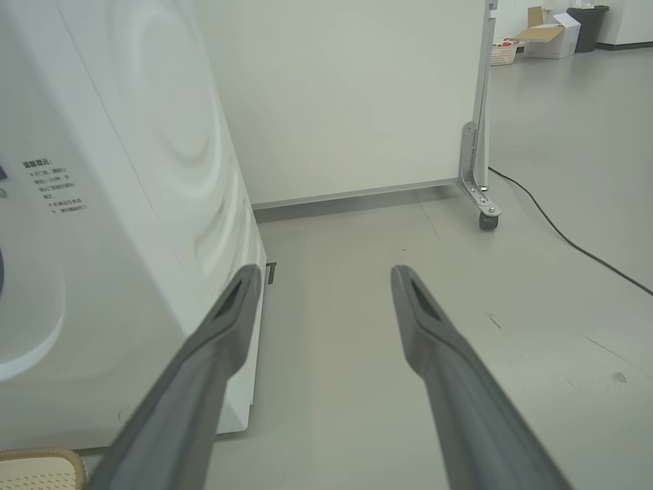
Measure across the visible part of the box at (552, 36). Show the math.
Actual size ≈ 35.6 cm
Edge pixels: (525, 29), (576, 43)
Apparent size = √((576 − 525)² + (43 − 29)²) = 53 px
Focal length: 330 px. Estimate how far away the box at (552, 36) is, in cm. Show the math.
Depth = focal length × actual size / apparent size = 330 × 35.6 / 53 = 221.7 cm
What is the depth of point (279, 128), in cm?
78.3
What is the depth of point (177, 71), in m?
0.420
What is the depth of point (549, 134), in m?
1.215
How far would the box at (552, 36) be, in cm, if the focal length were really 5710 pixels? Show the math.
Depth = focal length × actual size / apparent size = 5710 × 35.6 / 53 = 3835.4 cm
